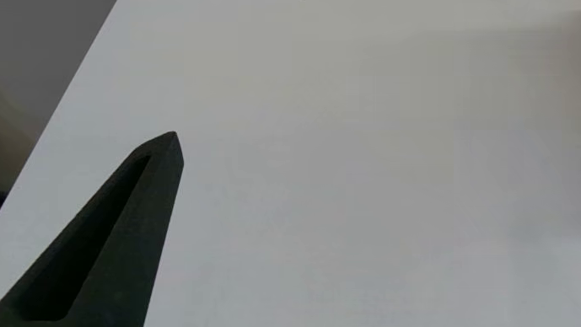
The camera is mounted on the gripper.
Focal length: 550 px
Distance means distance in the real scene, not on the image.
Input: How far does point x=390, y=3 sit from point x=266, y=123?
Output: 18.2 centimetres
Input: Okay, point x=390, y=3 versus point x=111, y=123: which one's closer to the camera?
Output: Point x=111, y=123
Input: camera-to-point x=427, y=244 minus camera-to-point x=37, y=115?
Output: -77.1 centimetres
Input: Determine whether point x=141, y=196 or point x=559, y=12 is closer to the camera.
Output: Point x=141, y=196
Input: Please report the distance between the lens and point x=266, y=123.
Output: 40.5 centimetres
